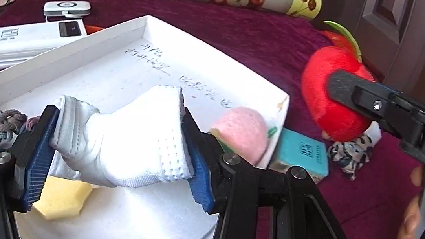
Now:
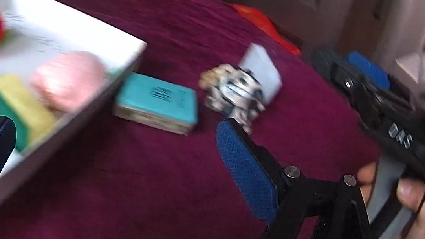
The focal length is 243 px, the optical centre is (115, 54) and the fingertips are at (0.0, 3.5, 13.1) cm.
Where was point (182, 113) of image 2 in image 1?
[320, 167]
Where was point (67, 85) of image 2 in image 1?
[246, 148]
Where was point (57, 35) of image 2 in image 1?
[202, 77]
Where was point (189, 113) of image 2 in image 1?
[325, 168]
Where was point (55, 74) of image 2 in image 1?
[234, 135]
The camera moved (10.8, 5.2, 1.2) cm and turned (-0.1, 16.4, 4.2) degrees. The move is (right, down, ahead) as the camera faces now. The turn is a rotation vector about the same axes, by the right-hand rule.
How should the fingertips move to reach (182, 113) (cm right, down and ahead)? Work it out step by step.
Match in image 1: (320, 167)
Lens distortion: too large to triangulate
Estimated depth ≈ 21.0 cm
Right of the camera ≈ 6.0 cm
Down from the camera ≈ 5.3 cm
From the fingertips = (right, down, depth) - fingertips = (6.0, 5.3, 21.0) - (0.0, 3.5, 13.1) = (6.0, 1.8, 7.9) cm
Between the fingers? no
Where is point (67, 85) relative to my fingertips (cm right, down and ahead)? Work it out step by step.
Match in image 1: (246, 148)
Lens distortion: too large to triangulate
Estimated depth ≈ 20.1 cm
Right of the camera = (x - centre x) · depth / focal length = (67 - 115) · 20.1 / 243 = -4.0 cm
Down from the camera = (y - centre y) · depth / focal length = (85 - 54) · 20.1 / 243 = 2.6 cm
From the fingertips = (right, down, depth) - fingertips = (-4.0, 2.6, 20.1) - (0.0, 3.5, 13.1) = (-4.0, -0.9, 7.0) cm
Between the fingers? no
